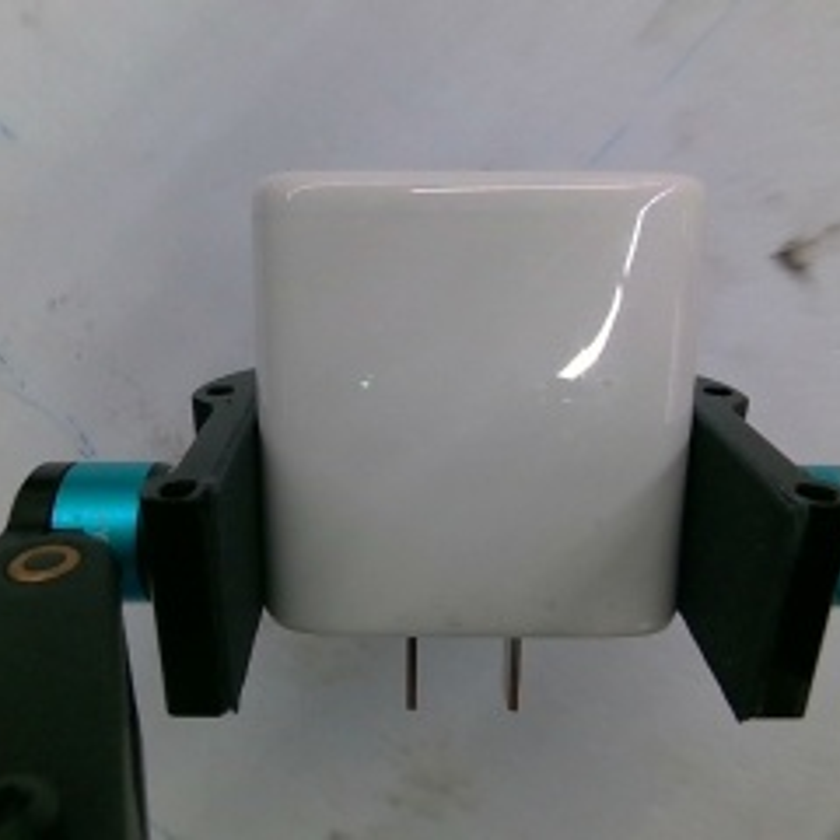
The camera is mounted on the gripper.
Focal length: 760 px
Prompt: In this image, is the white charger at pixel (x=477, y=323) narrower than 20 mm?
Response: no

Prompt: Tell me the distance between the camera and the white charger at pixel (x=477, y=323). (Unit: mm) Roughly is fine. Leave out the unit.
Response: 83

